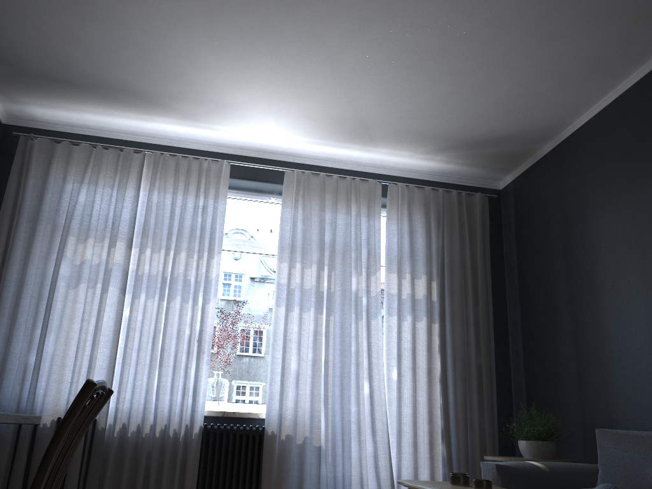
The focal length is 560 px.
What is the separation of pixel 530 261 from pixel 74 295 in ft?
11.6

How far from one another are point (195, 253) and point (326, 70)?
167cm

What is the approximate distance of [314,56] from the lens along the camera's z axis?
3613 millimetres

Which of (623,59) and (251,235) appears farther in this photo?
(251,235)

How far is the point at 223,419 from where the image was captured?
4.18 metres

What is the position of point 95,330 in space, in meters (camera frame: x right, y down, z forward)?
(-1.62, 0.54, 3.98)

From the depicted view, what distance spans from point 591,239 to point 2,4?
158 inches

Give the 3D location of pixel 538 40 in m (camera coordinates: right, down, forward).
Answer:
(1.27, -1.28, 3.38)

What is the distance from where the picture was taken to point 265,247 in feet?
15.9

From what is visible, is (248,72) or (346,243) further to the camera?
(346,243)

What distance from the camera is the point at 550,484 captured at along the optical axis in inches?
123

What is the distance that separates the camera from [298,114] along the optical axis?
4.27 meters

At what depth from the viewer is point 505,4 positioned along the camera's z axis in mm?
3116

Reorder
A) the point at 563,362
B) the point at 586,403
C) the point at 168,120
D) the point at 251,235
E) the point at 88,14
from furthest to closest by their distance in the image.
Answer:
the point at 251,235 → the point at 168,120 → the point at 563,362 → the point at 586,403 → the point at 88,14

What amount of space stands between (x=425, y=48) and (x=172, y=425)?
9.81 feet

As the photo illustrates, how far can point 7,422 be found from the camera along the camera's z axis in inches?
61.5

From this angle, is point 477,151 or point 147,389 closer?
point 147,389

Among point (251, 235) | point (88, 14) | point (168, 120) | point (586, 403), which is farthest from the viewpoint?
point (251, 235)

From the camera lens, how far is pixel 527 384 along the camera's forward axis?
4513 millimetres

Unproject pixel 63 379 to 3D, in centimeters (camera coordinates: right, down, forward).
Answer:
(-181, 87, 389)

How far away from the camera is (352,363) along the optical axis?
4.30 metres

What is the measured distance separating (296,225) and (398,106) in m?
1.21

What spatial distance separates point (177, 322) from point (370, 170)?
84.0 inches
